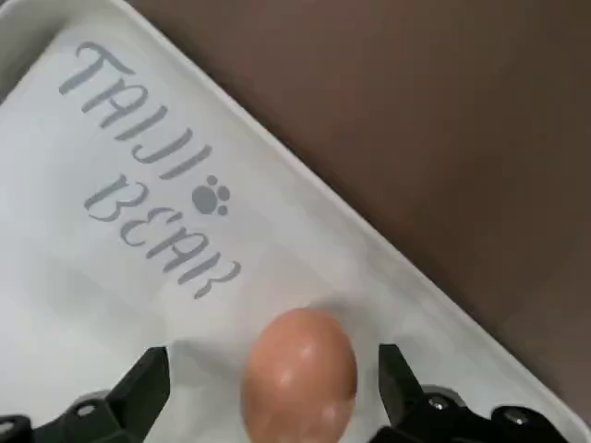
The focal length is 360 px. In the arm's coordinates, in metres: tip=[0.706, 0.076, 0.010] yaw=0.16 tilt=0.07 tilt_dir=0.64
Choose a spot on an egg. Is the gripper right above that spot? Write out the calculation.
Egg: pixel (299, 369)
Going straight down, the gripper lands at: (277, 348)
Gap right in the picture ≈ 0.008 m
Gap up in the picture ≈ 0.006 m (measured in the arm's xy plane; from this camera angle, the point appears below the landing spot)
Picture right, in the arm's axes = (cos(yaw), sin(yaw)) = (cos(0.16), sin(0.16)) = (0.987, 0.159)
Picture up, in the arm's axes = (-sin(yaw), cos(yaw)) = (-0.159, 0.987)
Move = gap right · picture right + gap up · picture up = 0.008 · (0.987, 0.159) + 0.006 · (-0.159, 0.987) = (0.007, 0.007) m
Goal = tip + move = (0.706, 0.076) + (0.007, 0.007) = (0.713, 0.083) m
Distance to move = √(0.007² + 0.007²) = 0.010 m
Lined up (within 0.02 m)? 0.010 < 0.02, so yes
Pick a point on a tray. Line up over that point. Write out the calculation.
Tray: pixel (139, 276)
Going straight down, the gripper lands at: (277, 348)
Gap right in the picture ≈ -0.056 m
Gap up in the picture ≈ 0.033 m
Picture right, in the arm's axes = (cos(yaw), sin(yaw)) = (cos(0.16), sin(0.16)) = (0.987, 0.159)
Picture up, in the arm's axes = (-sin(yaw), cos(yaw)) = (-0.159, 0.987)
Move = gap right · picture right + gap up · picture up = -0.056 · (0.987, 0.159) + 0.033 · (-0.159, 0.987) = (-0.061, 0.024) m
Goal = tip + move = (0.706, 0.076) + (-0.061, 0.024) = (0.645, 0.100) m
Distance to move = √((-0.061)² + 0.024²) = 0.066 m
Lined up before the move (within 0.02 m)? 0.066 ≥ 0.02, so no
